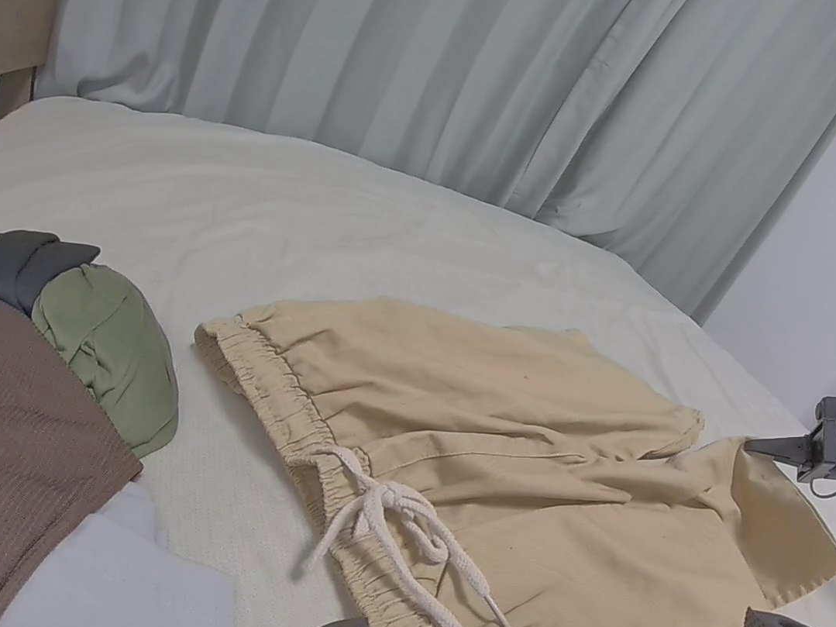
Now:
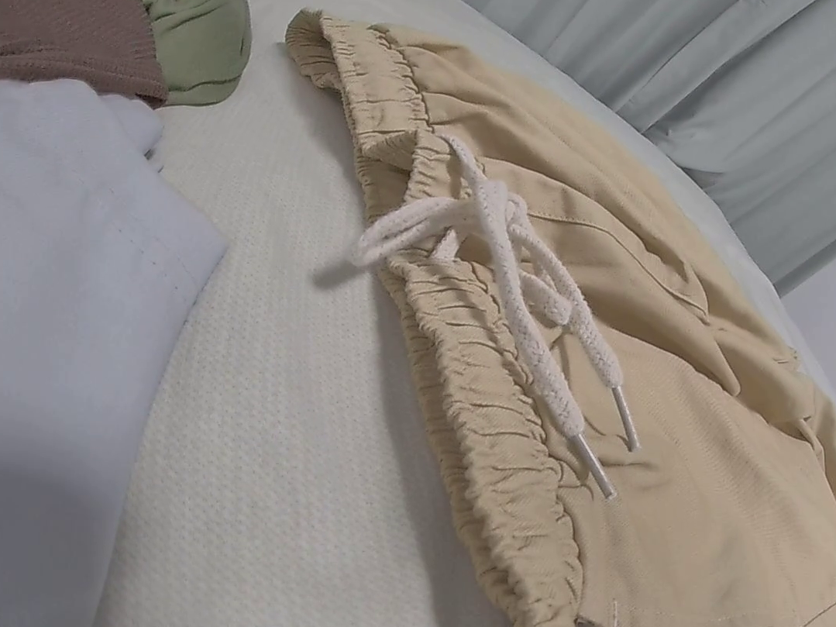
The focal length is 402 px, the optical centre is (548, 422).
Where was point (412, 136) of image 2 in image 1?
[314, 460]
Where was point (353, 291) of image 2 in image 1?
[316, 572]
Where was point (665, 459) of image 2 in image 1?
[549, 609]
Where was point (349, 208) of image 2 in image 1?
[292, 504]
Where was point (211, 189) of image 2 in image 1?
[205, 535]
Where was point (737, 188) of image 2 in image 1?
[634, 237]
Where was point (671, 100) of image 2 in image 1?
[550, 180]
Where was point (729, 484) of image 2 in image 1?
[617, 596]
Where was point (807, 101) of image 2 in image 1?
[673, 139]
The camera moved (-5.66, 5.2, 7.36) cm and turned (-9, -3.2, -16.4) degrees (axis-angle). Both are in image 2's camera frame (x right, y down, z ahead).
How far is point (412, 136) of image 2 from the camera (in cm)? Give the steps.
Same point in image 1: (314, 460)
Lens distortion: too large to triangulate
Depth by eye ~ 10.9 cm
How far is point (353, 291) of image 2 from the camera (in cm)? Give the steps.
Same point in image 1: (316, 572)
Lens distortion: too large to triangulate
Depth by eye ~ 10.7 cm
